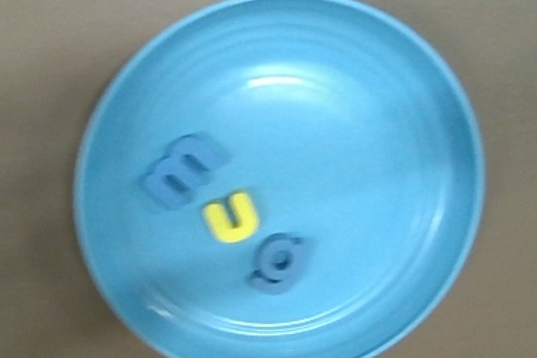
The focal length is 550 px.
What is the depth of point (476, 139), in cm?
26.0
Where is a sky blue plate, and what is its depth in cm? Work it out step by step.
Location: (301, 102)
Endpoints: (75, 187), (484, 187)
Size in pixels = 484 - 75 = 409 px
True size ≈ 19.7 cm
Distance = focal length · true size / size in pixels = 550 · 19.7 / 409 = 26.5 cm
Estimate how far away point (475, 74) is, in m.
0.277
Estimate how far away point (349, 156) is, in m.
0.278
